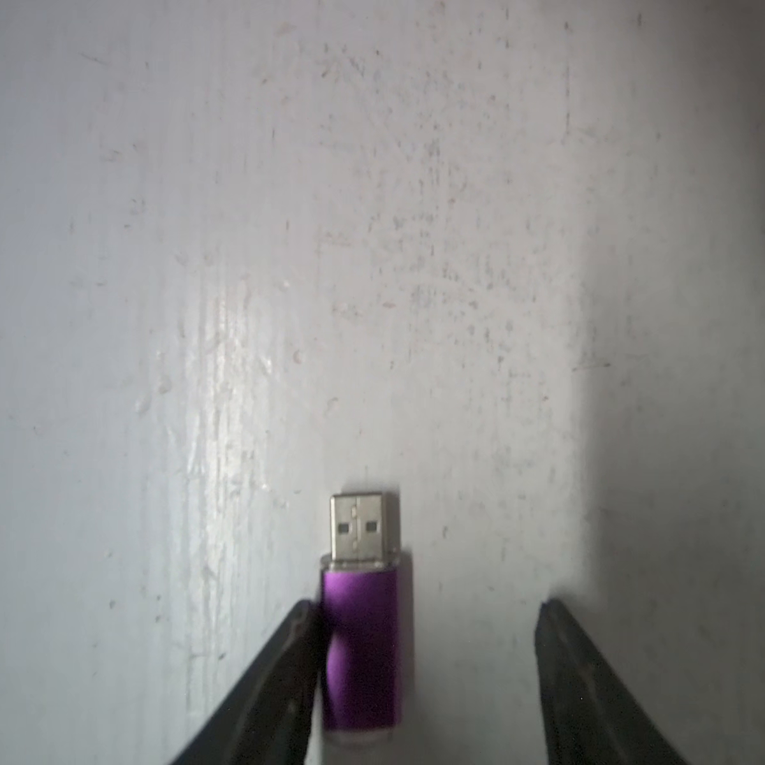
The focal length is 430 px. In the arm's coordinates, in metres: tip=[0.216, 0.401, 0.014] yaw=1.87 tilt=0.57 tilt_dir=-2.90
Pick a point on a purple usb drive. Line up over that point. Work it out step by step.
Purple usb drive: at (359, 648)
Spot straight below the gripper: (432, 616)
Gap right in the picture: about -0.016 m
Gap up in the picture: about -0.004 m
Picture right, in the arm's axes = (cos(yaw), sin(yaw)) = (cos(1.87), sin(1.87)) = (-0.295, 0.956)
Picture up, in the arm's axes = (-sin(yaw), cos(yaw)) = (-0.956, -0.295)
Move = gap right * picture right + gap up * picture up = -0.016 * (-0.295, 0.956) + (-0.004) * (-0.956, -0.295) = (0.009, -0.014) m
Target = tip + move = (0.216, 0.401) + (0.009, -0.014) = (0.225, 0.387) m
Length of the move = sqrt(0.009^2 + (-0.014)^2) = 0.017 m
Lined up before moving (within 0.02 m)? 0.017 < 0.02, so yes
